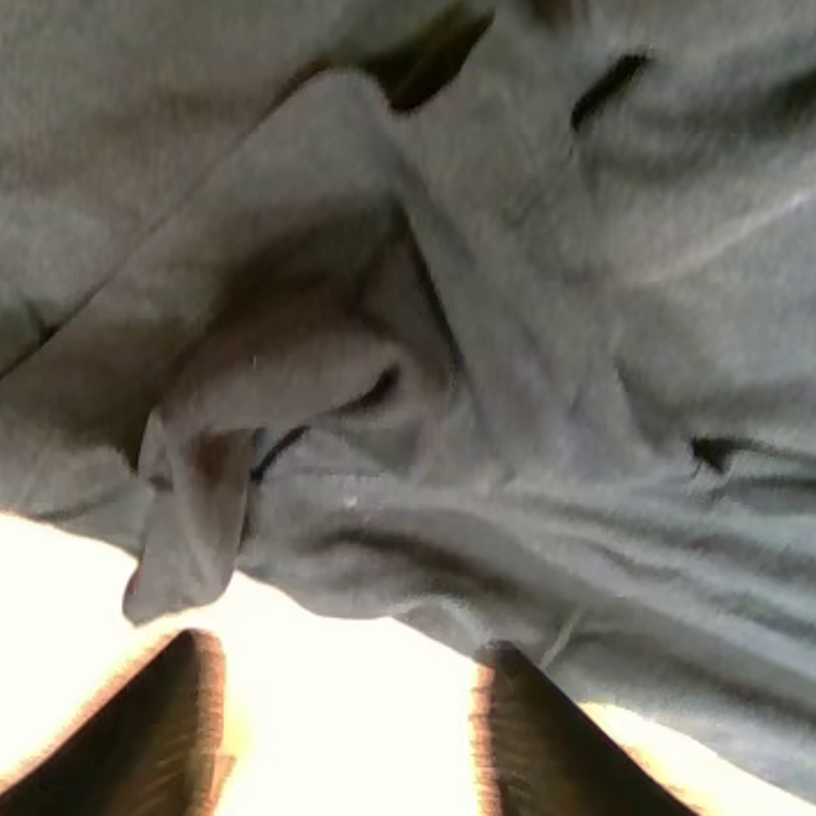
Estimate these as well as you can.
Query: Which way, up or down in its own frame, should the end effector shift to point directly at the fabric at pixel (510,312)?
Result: Go up.
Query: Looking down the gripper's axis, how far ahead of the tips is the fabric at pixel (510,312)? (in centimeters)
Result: I'd say 7.4 cm.
